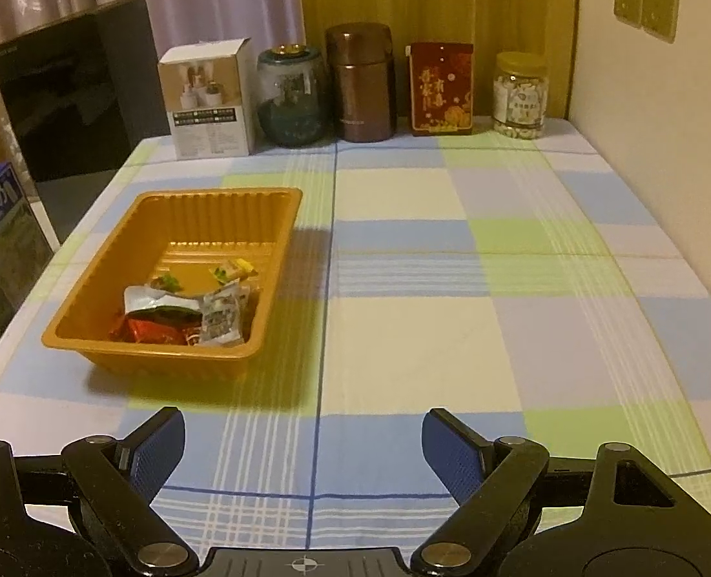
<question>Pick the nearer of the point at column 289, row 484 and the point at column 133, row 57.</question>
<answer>point at column 289, row 484</answer>
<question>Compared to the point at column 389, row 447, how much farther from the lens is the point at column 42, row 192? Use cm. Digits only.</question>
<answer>65.4</answer>
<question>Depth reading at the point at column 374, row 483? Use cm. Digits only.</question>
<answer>34.4</answer>
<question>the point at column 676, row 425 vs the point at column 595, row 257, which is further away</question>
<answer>point at column 595, row 257</answer>
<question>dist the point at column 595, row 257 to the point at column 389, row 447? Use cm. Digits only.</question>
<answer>35.8</answer>
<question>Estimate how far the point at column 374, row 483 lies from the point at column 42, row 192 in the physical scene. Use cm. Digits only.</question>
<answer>112.1</answer>
